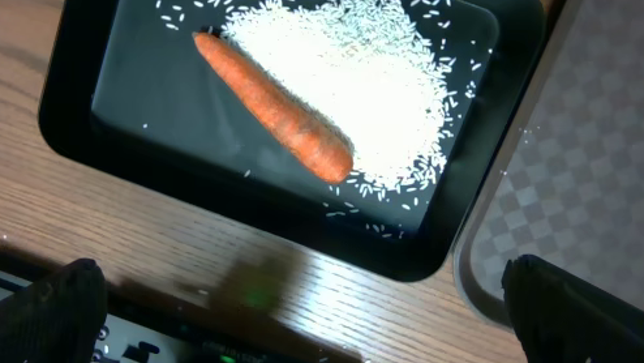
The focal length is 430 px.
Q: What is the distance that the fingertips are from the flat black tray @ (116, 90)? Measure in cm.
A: Around 25.0 cm, I'd say.
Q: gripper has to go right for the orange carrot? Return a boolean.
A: false
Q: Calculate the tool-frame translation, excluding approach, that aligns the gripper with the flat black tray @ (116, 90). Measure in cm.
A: Go 13.1 cm left and 3.4 cm down.
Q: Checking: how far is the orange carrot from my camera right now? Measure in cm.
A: Looks like 27.1 cm.
